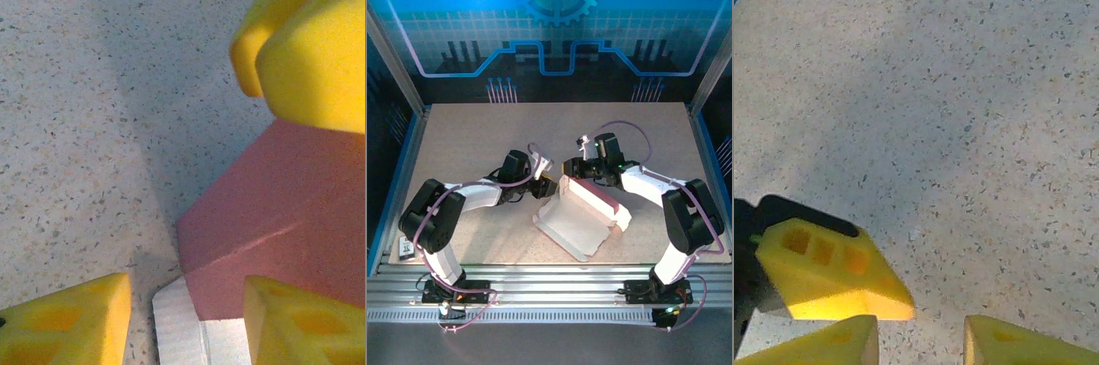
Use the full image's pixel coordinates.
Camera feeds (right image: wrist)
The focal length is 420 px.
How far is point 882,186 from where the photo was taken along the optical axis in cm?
28.3

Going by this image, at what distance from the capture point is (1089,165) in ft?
0.655

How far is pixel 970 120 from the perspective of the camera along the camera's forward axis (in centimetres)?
25.2

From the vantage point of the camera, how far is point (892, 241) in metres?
0.264

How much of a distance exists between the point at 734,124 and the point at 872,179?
242 mm

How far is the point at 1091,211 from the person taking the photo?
19.3 centimetres

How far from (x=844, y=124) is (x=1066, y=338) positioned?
22.1cm

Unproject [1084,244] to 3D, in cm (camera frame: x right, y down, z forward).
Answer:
(7.7, 2.8, 19.1)

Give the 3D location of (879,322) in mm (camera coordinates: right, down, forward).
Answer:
(-22, 84, 252)

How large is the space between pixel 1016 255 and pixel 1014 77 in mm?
102

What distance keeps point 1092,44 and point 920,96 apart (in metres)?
0.112

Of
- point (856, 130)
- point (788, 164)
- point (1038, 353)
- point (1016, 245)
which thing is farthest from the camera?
point (788, 164)

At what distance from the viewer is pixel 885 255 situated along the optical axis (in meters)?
0.265

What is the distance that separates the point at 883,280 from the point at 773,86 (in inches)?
12.80

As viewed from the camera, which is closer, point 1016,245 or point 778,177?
point 1016,245

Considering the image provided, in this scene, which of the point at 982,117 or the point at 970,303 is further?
the point at 982,117

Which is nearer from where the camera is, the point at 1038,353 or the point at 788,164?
the point at 1038,353

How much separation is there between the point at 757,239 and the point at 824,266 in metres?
0.025

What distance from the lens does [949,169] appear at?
0.252 meters

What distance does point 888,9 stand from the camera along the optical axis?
1.102 feet

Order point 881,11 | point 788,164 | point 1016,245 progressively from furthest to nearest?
point 788,164 → point 881,11 → point 1016,245

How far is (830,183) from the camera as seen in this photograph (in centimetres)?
31.9

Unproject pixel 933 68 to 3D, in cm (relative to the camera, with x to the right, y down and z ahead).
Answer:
(1.2, -7.7, 28.5)
